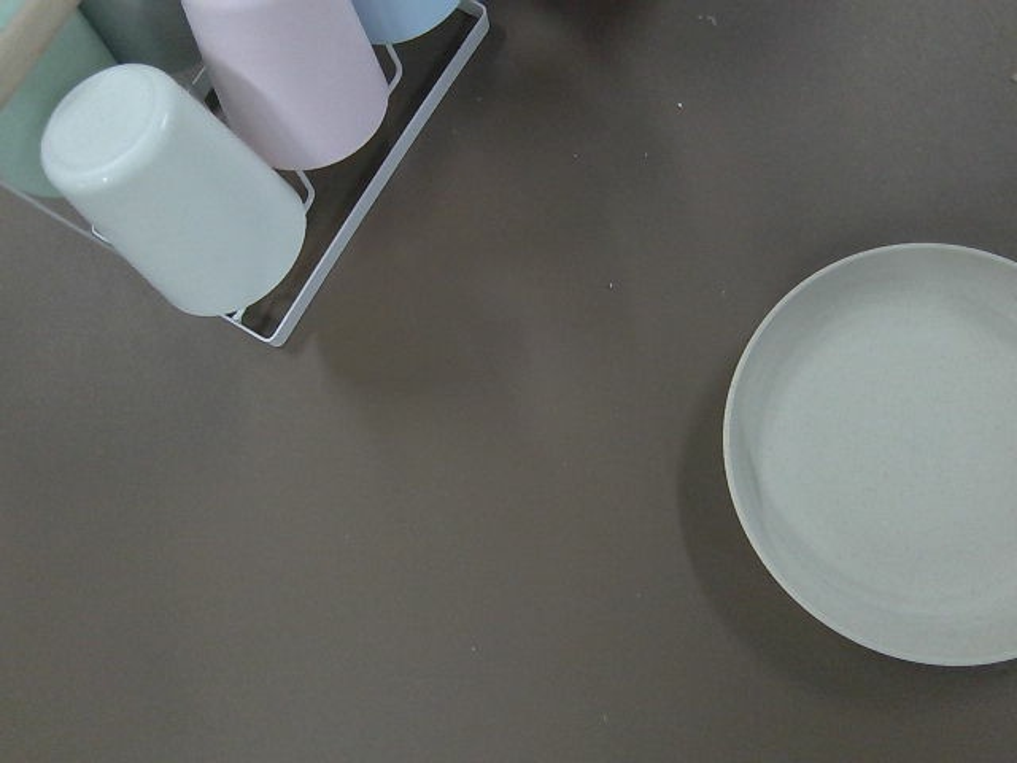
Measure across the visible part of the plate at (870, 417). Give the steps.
Actual size ≈ 19.3 cm
Edge pixels: (870, 251), (870, 647)
Apparent size = 647 - 251 = 396 px
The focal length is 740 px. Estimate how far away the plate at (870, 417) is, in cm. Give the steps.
Depth = focal length · actual size / apparent size = 740 · 19.3 / 396 = 36.1 cm
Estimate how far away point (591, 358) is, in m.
0.399
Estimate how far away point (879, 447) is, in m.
0.375
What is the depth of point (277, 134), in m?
0.319
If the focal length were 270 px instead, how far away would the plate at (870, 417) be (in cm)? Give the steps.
Depth = focal length · actual size / apparent size = 270 · 19.3 / 396 = 13.2 cm
